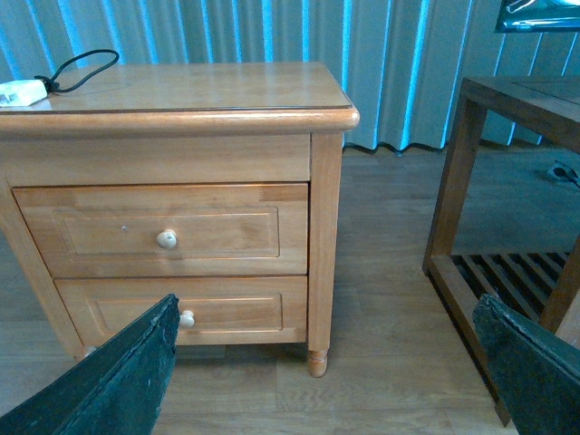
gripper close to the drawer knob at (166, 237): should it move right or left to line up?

left

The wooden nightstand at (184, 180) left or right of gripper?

left

